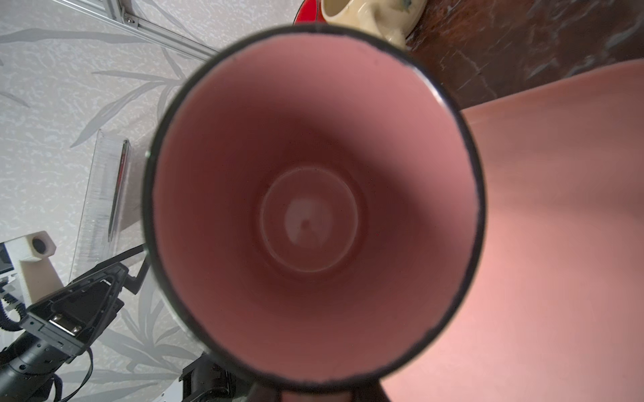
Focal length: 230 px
Input: Less than 90 centimeters from the camera: is that where point (102, 239) is? Yes or no?
Output: yes
Input: What distance is point (422, 17) from the camera at, in centimetres? Tell me briefly.
Output: The depth is 24.6 centimeters.
Input: From the camera, how far is point (64, 117), in centimetres? Tell me briefly.
Output: The depth is 56.1 centimeters.
Input: Out of point (565, 209) and point (60, 219), which is closer in? Tell me briefly.
Output: Point (565, 209).
Input: Judge whether point (63, 168) lies more than 100 centimeters away from the camera. Yes or no?
Output: no
Input: Please report the distance between the lens and point (544, 227). (Unit: centimetres) Tell me briefly.
Output: It's about 14.7 centimeters away.
